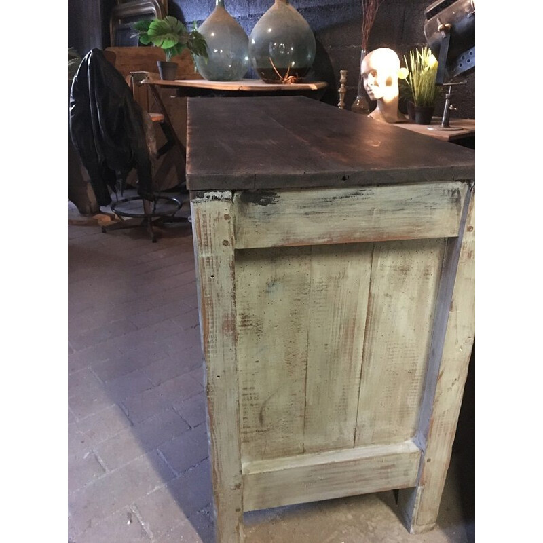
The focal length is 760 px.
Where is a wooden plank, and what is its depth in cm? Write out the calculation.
Location: (444, 375)
Endpoints: (420, 532), (472, 198)
Size in pixels = sqrt((472 - 420)^2 + (532 - 198)^2) = 338 px
True size ≈ 92.2 cm
Distance = focal length * true size / size in pixels = 760 * 92.2 / 338 = 207.3 cm
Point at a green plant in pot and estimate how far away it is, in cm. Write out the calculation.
Location: (421, 85)
Endpoints: (421, 47), (421, 123)
Size in pixels = 123 - 47 = 76 px
True size ≈ 29.9 cm
Distance = focal length * true size / size in pixels = 760 * 29.9 / 76 = 299.0 cm
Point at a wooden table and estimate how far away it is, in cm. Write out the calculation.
Location: (225, 91)
Endpoints: (155, 100), (327, 84)
Size in pixels = sqrt((327 - 155)^2 + (100 - 84)^2) = 173 px
True size ≈ 83.5 cm
Distance = focal length * true size / size in pixels = 760 * 83.5 / 173 = 366.8 cm
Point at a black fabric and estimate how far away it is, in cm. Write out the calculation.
Location: (108, 127)
Endpoints: (89, 51), (140, 195)
Size in pixels = sqrt((140 - 89)^2 + (195 - 51)^2) = 153 px
True size ≈ 72.7 cm
Distance = focal length * true size / size in pixels = 760 * 72.7 / 153 = 361.1 cm
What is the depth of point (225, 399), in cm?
201.7
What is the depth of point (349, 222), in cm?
191.1
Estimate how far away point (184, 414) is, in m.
2.632
